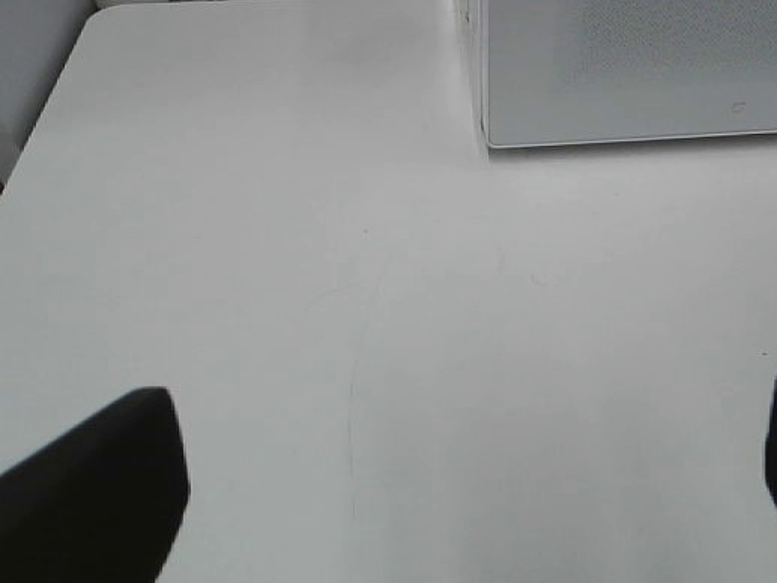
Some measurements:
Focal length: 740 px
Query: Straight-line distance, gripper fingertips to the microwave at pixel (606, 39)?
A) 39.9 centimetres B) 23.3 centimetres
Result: A) 39.9 centimetres
